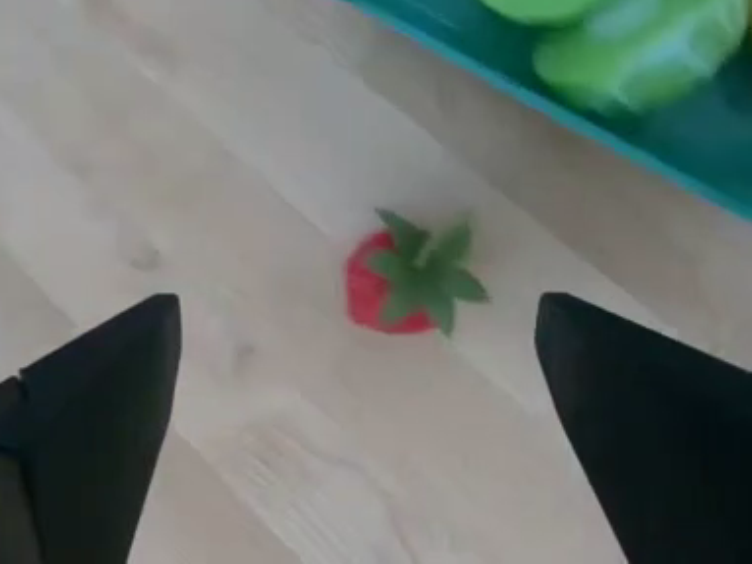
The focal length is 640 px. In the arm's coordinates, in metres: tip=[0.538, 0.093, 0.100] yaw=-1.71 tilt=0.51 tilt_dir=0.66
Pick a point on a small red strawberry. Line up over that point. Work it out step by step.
Small red strawberry: pixel (407, 278)
Going straight down, the gripper lands at: (437, 287)
Gap right in the picture ~ -0.007 m
Gap up in the picture ~ 0.003 m
Picture right, in the arm's axes = (cos(yaw), sin(yaw)) = (cos(-1.71), sin(-1.71)) = (-0.139, -0.990)
Picture up, in the arm's axes = (-sin(yaw), cos(yaw)) = (0.990, -0.139)
Move = gap right * picture right + gap up * picture up = -0.007 * (-0.139, -0.990) + 0.003 * (0.990, -0.139) = (0.004, 0.007) m
Target = tip + move = (0.538, 0.093) + (0.004, 0.007) = (0.542, 0.100) m
Distance to move = sqrt(0.004**2 + 0.007**2) = 0.008 m
Lined up already (within 0.02 m)? 0.008 < 0.02, so yes
